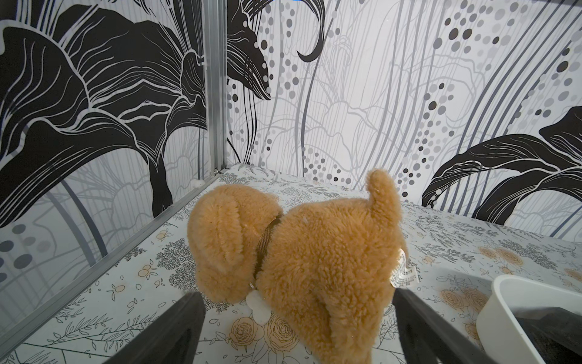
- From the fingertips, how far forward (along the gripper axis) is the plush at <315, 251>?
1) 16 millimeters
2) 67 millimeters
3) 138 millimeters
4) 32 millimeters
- 2)
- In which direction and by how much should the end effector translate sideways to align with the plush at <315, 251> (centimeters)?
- 1.7 centimeters to the right
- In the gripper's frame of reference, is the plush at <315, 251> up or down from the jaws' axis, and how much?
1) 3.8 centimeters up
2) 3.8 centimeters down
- 2)
